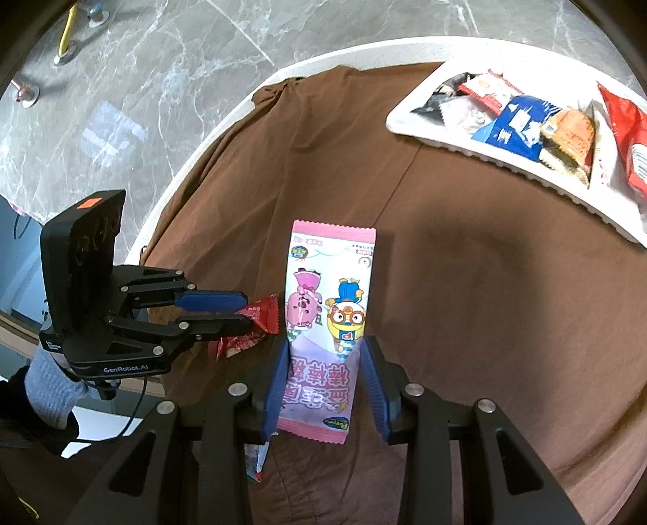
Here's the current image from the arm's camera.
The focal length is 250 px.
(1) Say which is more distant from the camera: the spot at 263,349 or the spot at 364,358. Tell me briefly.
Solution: The spot at 263,349 is the farther one.
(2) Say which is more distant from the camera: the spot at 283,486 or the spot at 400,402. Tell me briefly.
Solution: The spot at 283,486 is the farther one.
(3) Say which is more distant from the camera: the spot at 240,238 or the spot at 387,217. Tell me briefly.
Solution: The spot at 240,238 is the farther one.
